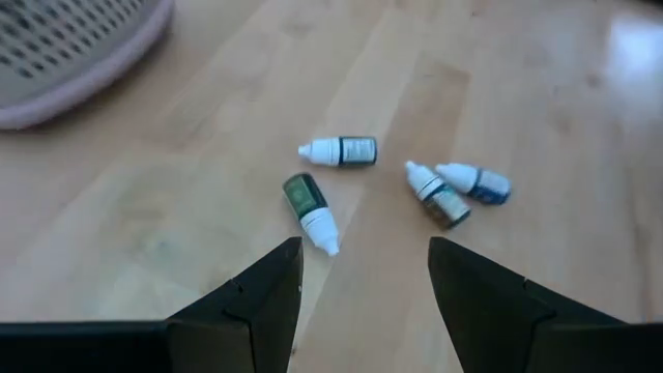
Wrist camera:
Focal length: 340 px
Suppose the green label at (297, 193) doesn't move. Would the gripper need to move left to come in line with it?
yes
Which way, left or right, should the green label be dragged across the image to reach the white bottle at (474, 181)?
right
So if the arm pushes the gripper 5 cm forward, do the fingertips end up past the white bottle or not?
no
